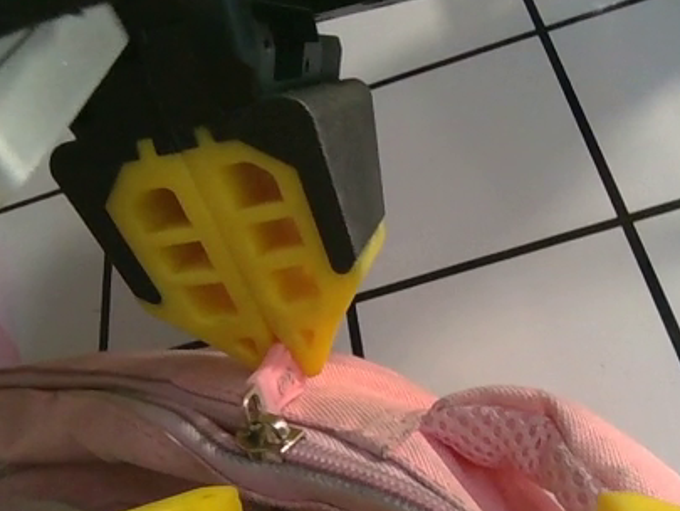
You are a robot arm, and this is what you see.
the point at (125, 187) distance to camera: 5 inches.
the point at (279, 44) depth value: 5 inches.
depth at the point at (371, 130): 6 inches.
